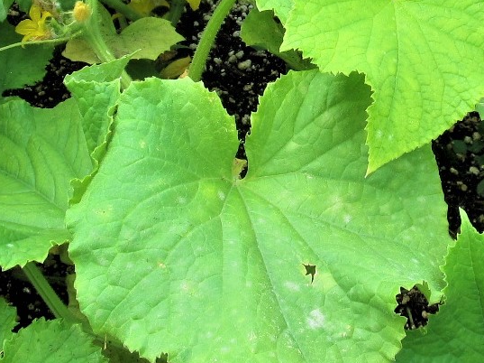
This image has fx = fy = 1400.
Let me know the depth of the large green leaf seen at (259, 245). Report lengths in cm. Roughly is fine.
Approximately 74 cm.
